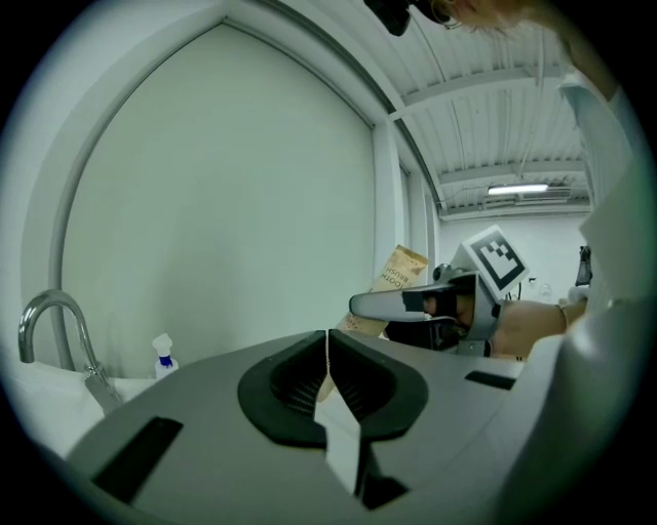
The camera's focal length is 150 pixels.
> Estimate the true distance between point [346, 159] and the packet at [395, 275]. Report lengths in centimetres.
~98.4 cm
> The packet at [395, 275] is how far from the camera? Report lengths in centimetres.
~18.2 cm
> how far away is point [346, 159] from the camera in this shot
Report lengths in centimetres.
~90.1 cm
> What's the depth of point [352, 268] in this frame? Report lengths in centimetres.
~90.3 cm
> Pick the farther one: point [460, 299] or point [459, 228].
point [459, 228]
